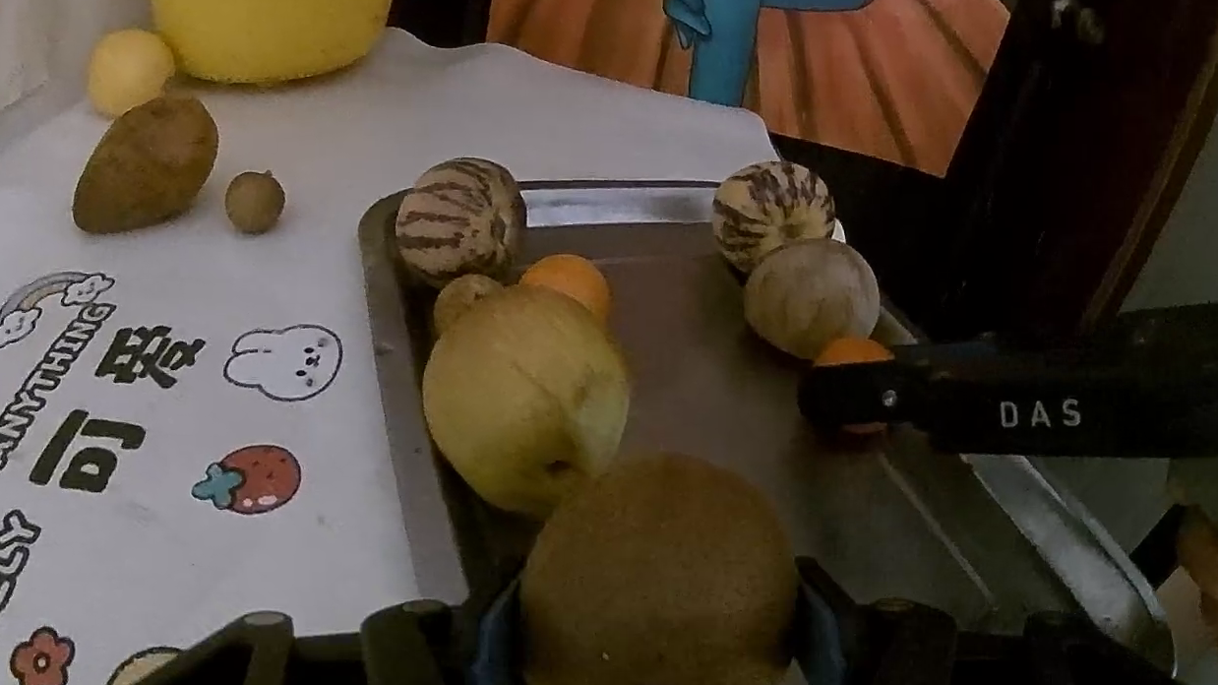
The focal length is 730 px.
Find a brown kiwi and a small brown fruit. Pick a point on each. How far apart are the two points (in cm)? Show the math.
Brown kiwi: pixel (655, 591), depth ≈ 11.7 cm
Small brown fruit: pixel (254, 200), depth ≈ 26.2 cm
Difference in the image plane ≈ 20.2 cm
Depth difference = 26.2 − 11.7 = 14.5 cm
Total distance = √(difference in the image plane² + depth difference²) = √(20.2² + 14.5²) = 24.9 cm
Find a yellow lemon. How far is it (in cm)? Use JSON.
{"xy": [128, 71], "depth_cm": 31.5}
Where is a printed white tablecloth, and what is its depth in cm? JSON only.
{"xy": [140, 404], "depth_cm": 18.6}
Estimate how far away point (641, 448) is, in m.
0.225
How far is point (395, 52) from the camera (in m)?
0.500
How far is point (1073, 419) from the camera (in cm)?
15.7
